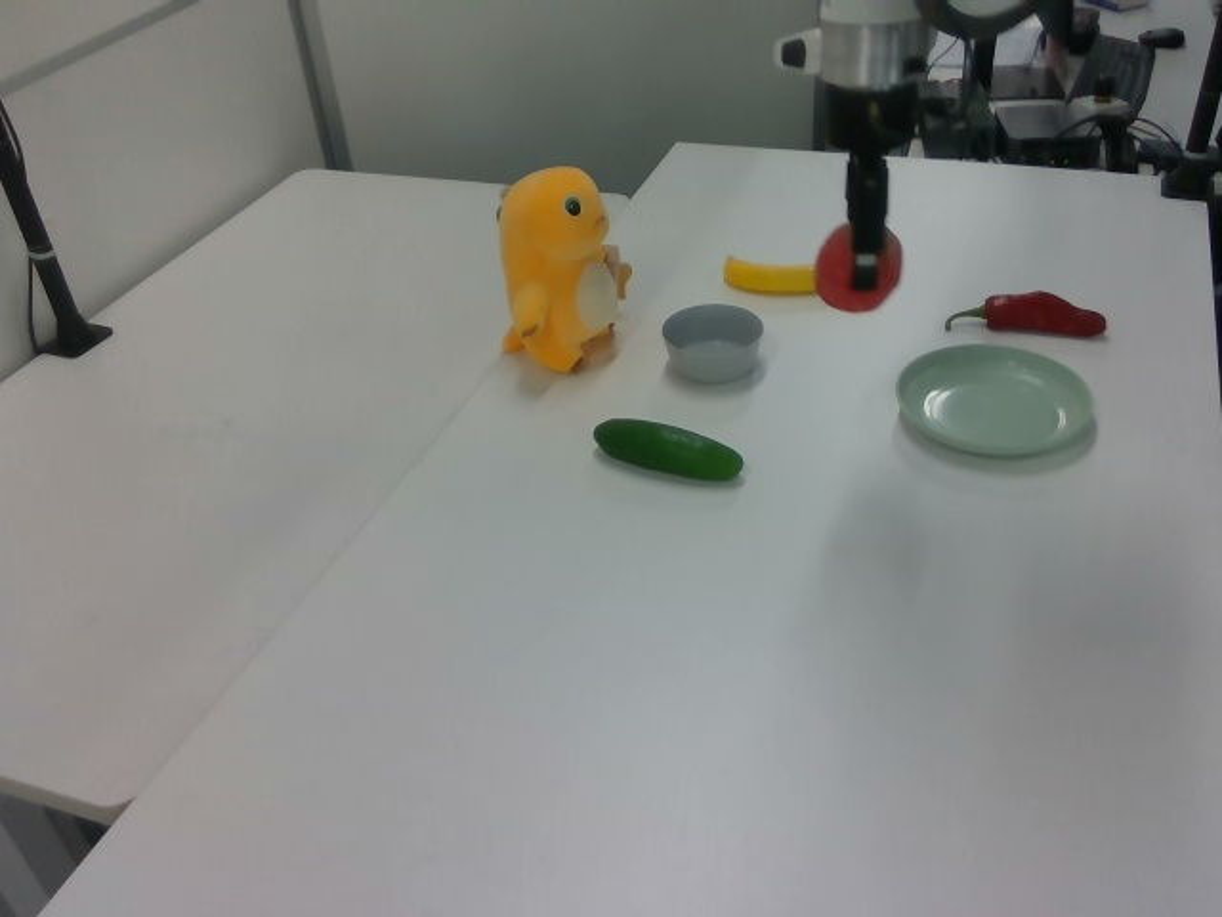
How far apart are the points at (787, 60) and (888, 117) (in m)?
0.108
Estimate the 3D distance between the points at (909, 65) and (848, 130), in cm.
6.8
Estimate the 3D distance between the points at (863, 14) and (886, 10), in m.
0.017
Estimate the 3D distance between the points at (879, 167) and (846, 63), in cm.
9.0
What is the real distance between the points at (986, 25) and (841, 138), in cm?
17.7
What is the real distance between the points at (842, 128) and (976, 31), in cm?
16.1
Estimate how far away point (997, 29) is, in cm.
81.7
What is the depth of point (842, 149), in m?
0.974
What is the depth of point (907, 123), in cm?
96.3
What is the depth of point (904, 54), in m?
0.921
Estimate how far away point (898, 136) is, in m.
0.962
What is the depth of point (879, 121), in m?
0.952
